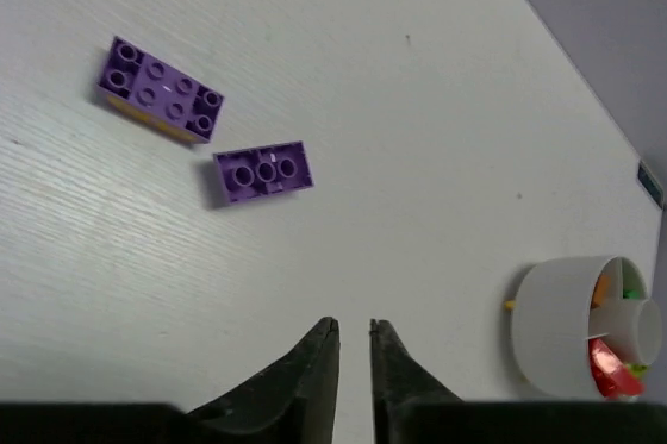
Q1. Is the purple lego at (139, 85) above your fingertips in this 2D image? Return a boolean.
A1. true

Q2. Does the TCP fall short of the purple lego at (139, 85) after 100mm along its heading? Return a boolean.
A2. true

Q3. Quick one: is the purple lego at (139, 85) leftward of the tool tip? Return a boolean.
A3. true

